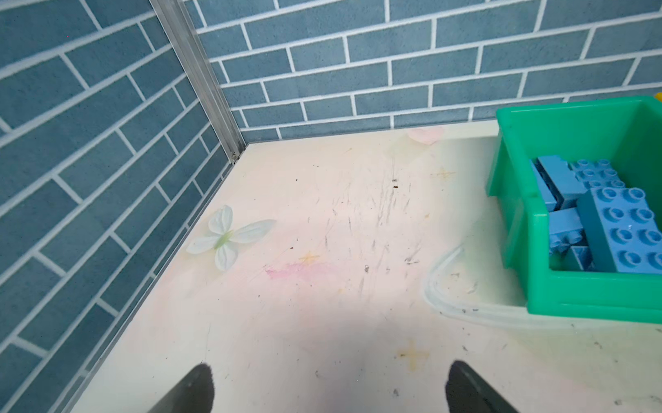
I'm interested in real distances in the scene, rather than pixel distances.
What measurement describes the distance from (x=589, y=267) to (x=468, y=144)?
21.4cm

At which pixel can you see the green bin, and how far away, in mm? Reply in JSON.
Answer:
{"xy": [608, 309], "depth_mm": 178}

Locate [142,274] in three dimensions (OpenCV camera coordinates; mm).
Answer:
(-262, 89, 378)

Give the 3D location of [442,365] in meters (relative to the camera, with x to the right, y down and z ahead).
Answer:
(0.084, 0.113, 0.205)

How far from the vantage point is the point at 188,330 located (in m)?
0.274

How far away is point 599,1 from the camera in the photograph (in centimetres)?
34.1

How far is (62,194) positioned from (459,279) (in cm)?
41.9

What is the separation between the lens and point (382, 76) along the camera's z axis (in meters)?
0.444

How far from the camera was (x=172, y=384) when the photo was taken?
237mm

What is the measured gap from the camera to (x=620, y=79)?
387 millimetres

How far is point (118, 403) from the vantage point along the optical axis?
0.237 metres

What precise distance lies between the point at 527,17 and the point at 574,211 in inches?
10.60

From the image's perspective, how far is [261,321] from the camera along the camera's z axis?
10.34 inches

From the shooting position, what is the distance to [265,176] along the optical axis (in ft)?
1.450

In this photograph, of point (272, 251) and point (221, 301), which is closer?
point (221, 301)

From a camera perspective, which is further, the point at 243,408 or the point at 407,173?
the point at 407,173

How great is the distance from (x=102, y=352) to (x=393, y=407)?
13.65 inches

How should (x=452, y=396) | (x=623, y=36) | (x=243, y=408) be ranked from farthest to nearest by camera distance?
(x=623, y=36), (x=243, y=408), (x=452, y=396)
